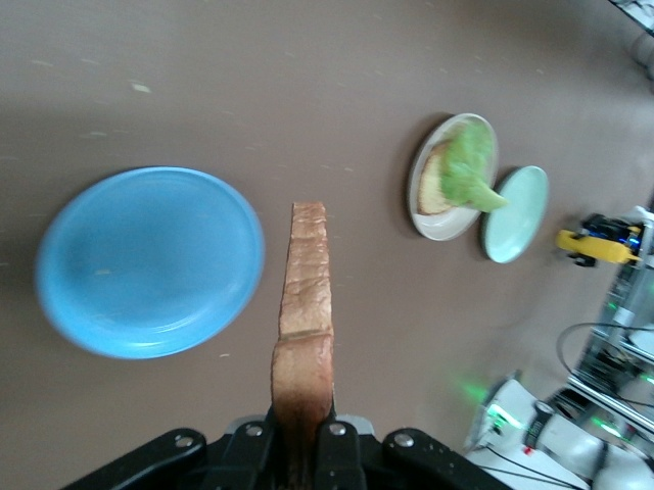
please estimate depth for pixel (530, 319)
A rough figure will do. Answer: 1113 mm
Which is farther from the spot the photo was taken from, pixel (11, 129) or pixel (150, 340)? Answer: pixel (150, 340)
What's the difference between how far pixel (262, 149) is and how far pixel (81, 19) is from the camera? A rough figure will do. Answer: 129 mm
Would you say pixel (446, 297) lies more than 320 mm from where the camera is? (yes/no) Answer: yes
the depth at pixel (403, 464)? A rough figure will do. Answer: 101 mm
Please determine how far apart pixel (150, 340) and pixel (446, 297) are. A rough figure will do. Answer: 551 mm
